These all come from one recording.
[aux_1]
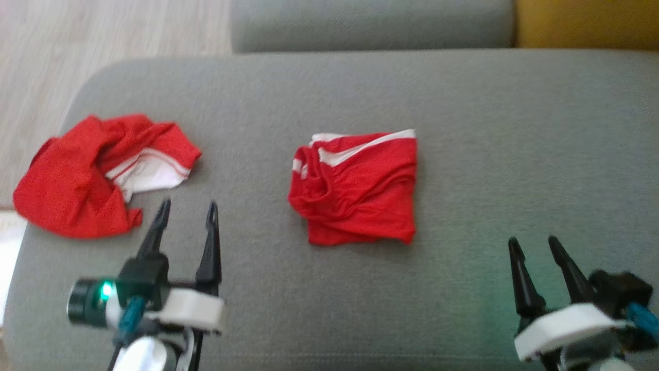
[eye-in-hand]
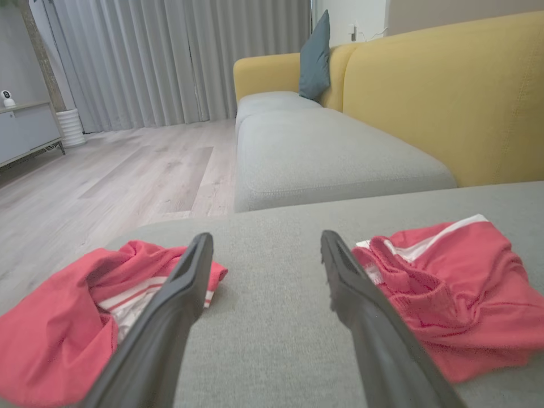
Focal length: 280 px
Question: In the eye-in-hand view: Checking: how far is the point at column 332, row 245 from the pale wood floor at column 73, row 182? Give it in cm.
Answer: About 227.2 centimetres.

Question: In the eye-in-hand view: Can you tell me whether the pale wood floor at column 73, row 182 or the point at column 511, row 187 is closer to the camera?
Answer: The point at column 511, row 187.

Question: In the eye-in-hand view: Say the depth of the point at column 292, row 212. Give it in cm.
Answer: About 48.2 centimetres.

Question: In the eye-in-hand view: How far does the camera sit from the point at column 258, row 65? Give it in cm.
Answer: About 264.1 centimetres.

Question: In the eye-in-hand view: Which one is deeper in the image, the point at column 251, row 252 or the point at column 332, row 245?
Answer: The point at column 251, row 252.

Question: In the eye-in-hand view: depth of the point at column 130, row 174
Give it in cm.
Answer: About 193.8 centimetres.

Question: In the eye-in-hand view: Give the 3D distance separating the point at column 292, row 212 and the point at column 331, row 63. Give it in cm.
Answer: About 158.2 centimetres.

